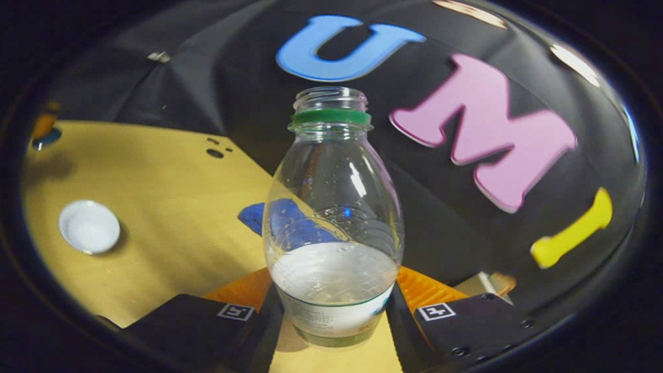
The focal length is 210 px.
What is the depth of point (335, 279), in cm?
7.9
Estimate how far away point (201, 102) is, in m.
0.505
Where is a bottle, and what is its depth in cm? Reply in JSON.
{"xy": [331, 208], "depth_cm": 7.8}
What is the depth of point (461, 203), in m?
0.394
